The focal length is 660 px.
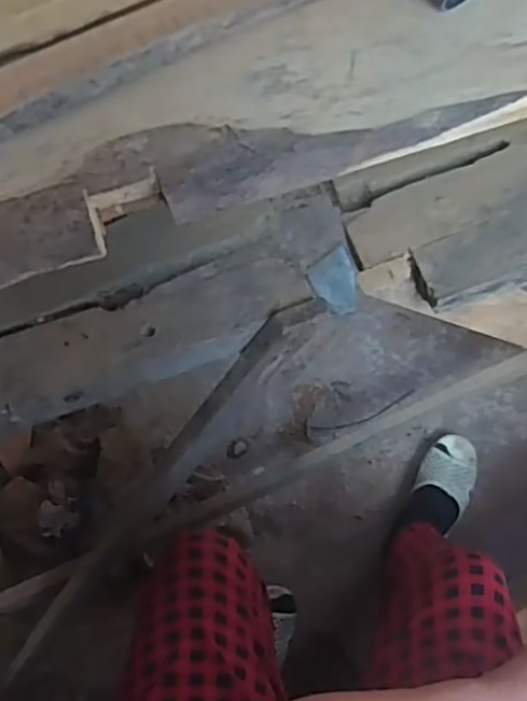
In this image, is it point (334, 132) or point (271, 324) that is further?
point (271, 324)

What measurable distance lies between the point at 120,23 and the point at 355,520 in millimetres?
741

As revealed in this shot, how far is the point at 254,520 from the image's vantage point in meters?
1.079

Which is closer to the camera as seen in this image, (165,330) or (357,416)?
(165,330)

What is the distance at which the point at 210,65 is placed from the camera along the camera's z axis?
0.515 metres

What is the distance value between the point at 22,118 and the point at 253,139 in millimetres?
154

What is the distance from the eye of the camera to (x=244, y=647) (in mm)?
529

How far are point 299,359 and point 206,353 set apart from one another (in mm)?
719

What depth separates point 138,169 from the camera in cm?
47.9

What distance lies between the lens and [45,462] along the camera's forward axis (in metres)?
1.104

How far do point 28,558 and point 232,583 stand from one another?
64.2 centimetres

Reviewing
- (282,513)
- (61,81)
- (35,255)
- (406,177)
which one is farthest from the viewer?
(282,513)

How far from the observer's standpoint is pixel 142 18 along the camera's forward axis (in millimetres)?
531

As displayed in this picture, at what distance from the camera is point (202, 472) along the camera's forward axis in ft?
3.685

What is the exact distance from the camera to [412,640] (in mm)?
517

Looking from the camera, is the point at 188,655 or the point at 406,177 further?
the point at 406,177

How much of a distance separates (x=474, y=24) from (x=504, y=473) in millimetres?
754

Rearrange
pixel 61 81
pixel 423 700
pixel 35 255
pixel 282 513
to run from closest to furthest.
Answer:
1. pixel 423 700
2. pixel 35 255
3. pixel 61 81
4. pixel 282 513

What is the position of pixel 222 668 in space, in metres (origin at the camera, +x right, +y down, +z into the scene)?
(-0.034, 0.258, 0.497)

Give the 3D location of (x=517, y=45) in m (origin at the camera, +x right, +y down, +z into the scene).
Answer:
(0.171, -0.192, 0.478)

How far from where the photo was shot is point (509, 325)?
0.643 meters

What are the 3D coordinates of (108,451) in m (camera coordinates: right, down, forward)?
(-0.244, 0.173, 1.083)

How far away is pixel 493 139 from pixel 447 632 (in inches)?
16.02
